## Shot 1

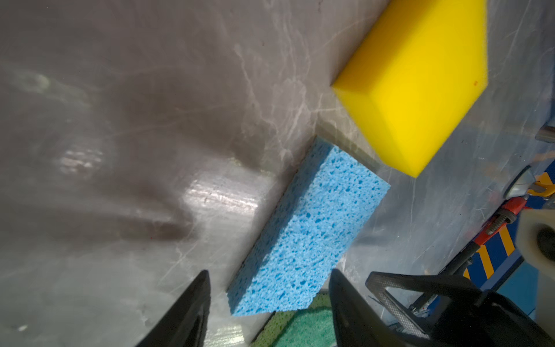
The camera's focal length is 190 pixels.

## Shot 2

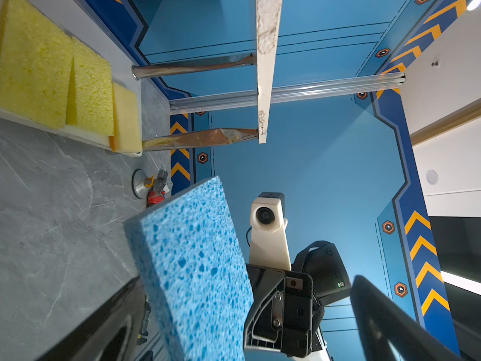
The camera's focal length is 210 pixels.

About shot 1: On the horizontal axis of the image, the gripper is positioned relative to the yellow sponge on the left.
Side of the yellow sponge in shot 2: left.
